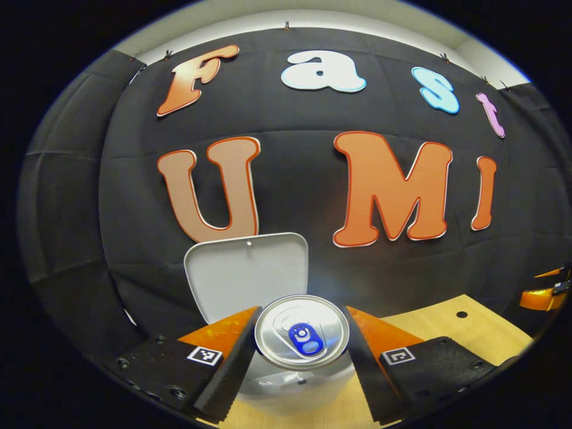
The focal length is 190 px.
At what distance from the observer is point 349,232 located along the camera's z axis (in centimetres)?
48.6

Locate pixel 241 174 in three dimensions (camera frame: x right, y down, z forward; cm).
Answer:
(-10.6, -10.6, 42.8)

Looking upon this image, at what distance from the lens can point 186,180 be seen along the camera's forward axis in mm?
493

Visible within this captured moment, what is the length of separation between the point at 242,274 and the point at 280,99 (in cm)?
50.3

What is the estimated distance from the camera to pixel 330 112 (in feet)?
1.42

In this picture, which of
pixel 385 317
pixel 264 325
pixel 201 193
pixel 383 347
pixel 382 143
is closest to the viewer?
pixel 383 347

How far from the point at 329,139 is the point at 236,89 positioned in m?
0.34

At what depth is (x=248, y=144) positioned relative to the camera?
0.39m

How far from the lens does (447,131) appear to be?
0.39m

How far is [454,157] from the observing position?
0.40 m

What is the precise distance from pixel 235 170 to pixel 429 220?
56.4 cm

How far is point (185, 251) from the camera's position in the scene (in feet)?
1.89

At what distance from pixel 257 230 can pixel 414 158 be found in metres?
0.49

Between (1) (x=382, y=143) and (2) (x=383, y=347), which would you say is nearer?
(2) (x=383, y=347)

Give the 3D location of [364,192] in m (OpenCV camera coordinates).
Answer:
(0.198, -0.064, 0.453)

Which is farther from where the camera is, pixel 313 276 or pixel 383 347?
pixel 313 276

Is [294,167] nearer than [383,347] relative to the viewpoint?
No

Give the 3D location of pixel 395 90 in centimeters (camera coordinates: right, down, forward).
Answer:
(32.6, -43.8, 39.3)

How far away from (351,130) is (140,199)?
701mm

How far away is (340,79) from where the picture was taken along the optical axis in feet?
1.36

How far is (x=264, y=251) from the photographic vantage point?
320 millimetres

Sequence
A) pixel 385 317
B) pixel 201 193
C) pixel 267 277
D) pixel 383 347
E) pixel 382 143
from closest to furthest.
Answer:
pixel 383 347
pixel 267 277
pixel 382 143
pixel 201 193
pixel 385 317

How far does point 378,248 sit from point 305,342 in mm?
490
